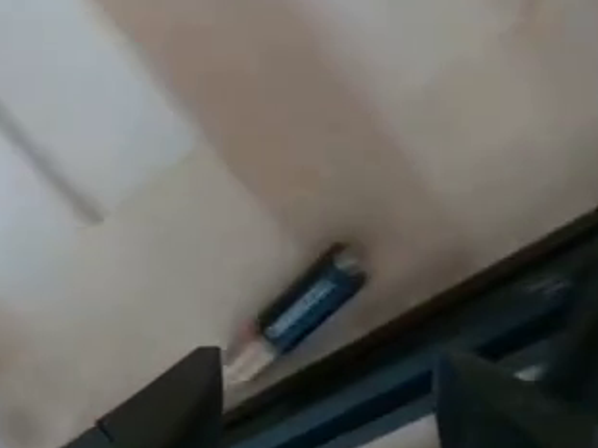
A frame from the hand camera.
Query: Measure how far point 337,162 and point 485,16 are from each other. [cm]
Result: 4.6
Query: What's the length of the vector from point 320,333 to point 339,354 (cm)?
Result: 0.8
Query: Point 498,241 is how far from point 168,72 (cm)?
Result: 9.3
